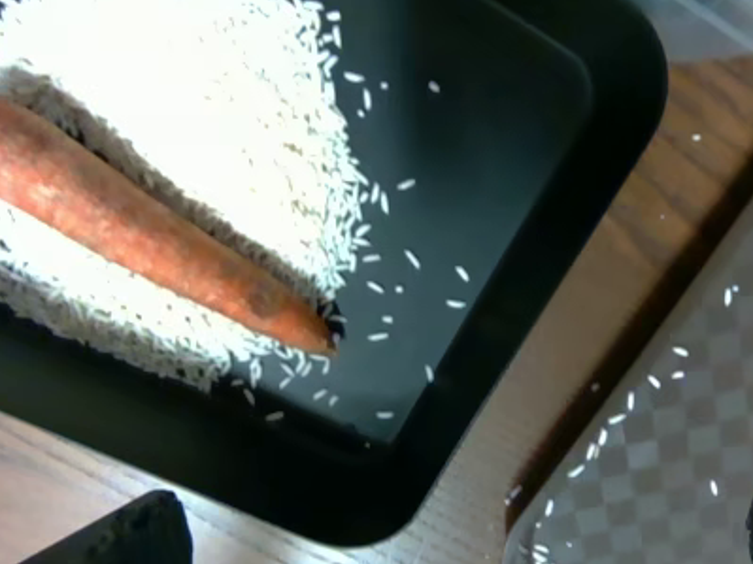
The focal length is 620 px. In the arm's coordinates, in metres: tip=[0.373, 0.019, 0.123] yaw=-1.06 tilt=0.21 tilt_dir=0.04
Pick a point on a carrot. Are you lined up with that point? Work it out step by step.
Carrot: pixel (10, 151)
Spot straight below the gripper: (426, 304)
Error right in the picture: about -0.117 m
Error up in the picture: about 0.053 m
Picture right, in the arm's axes = (cos(yaw), sin(yaw)) = (cos(-1.06), sin(-1.06)) = (0.489, -0.872)
Picture up, in the arm's axes = (-sin(yaw), cos(yaw)) = (0.872, 0.489)
Move = error right * picture right + error up * picture up = -0.117 * (0.489, -0.872) + 0.053 * (0.872, 0.489) = (-0.011, 0.128) m
Target = tip + move = (0.373, 0.019) + (-0.011, 0.128) = (0.362, 0.147) m
Length of the move = sqrt((-0.011)^2 + 0.128^2) = 0.128 m
Lined up (within 0.02 m)? 0.128 >= 0.02, so no
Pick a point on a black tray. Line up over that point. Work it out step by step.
Black tray: pixel (518, 144)
Spot straight below the gripper: (426, 304)
Error right in the picture: about 0.030 m
Error up in the picture: about 0.055 m
Picture right, in the arm's axes = (cos(yaw), sin(yaw)) = (cos(-1.06), sin(-1.06)) = (0.489, -0.872)
Picture up, in the arm's axes = (-sin(yaw), cos(yaw)) = (0.872, 0.489)
Move = error right * picture right + error up * picture up = 0.030 * (0.489, -0.872) + 0.055 * (0.872, 0.489) = (0.063, 0.001) m
Target = tip + move = (0.373, 0.019) + (0.063, 0.001) = (0.436, 0.020) m
Length of the move = sqrt(0.063^2 + 0.001^2) = 0.063 m
Already lined up (within 0.02 m)? 0.063 >= 0.02, so no
